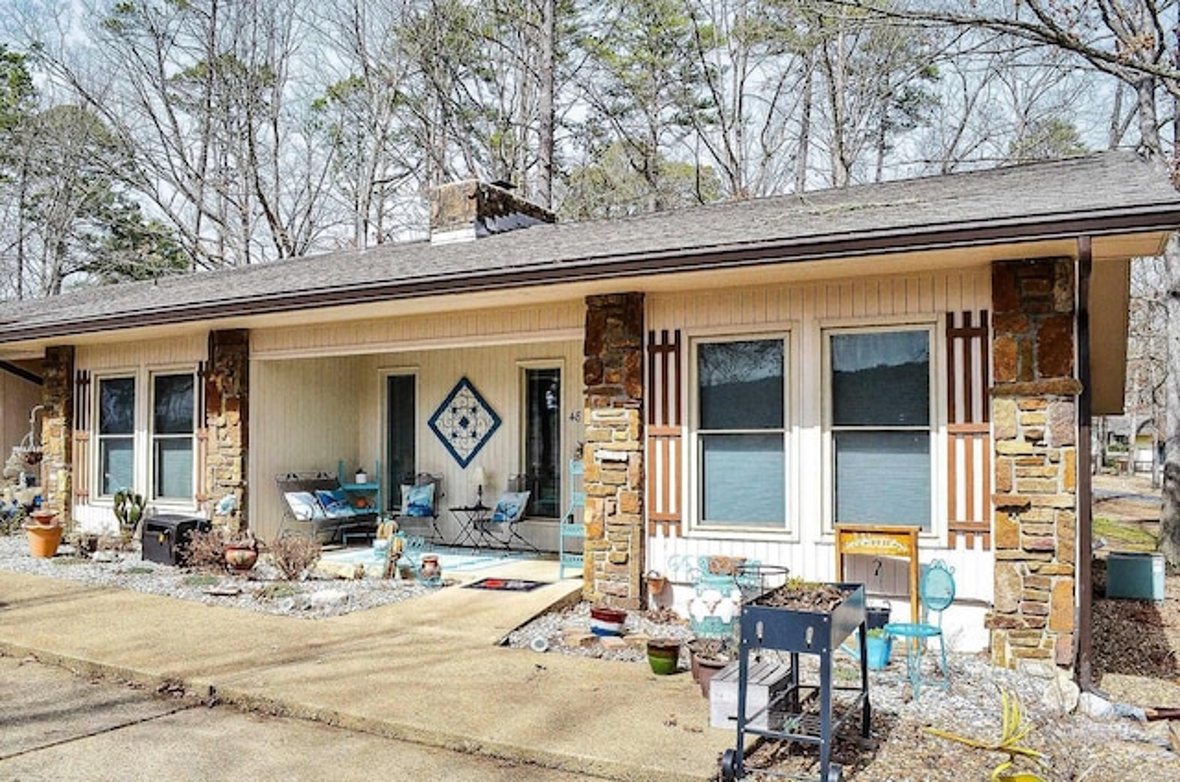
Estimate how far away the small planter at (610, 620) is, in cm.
635.9
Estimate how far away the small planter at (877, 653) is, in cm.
546.3
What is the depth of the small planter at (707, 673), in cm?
495.3
